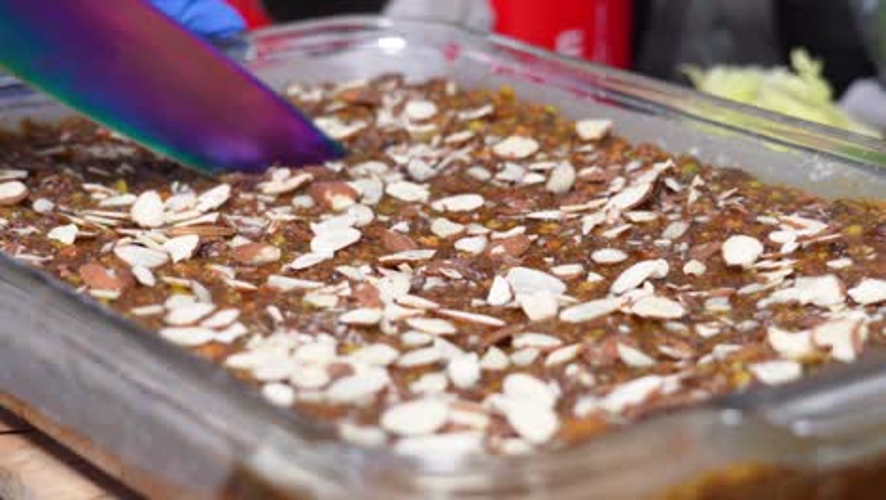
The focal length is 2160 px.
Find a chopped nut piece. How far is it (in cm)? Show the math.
Location: (657, 309)
Edges: (631, 305), (684, 311)
Size in pixels = √((684 - 631)² + (311 - 305)²) = 53 px
Actual size ≈ 1.6 cm
Depth = focal length · actual size / size in pixels = 2160 · 1.6 / 53 = 65.2 cm
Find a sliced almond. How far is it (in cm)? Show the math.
Location: (589, 311)
Edges: (561, 317), (621, 303)
Size in pixels = √((621 - 561)² + (317 - 303)²) = 62 px
Actual size ≈ 1.8 cm
Depth = focal length · actual size / size in pixels = 2160 · 1.8 / 62 = 62.7 cm
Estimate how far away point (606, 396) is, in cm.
58.8
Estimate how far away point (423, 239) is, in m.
0.706
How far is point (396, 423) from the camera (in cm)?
56.9
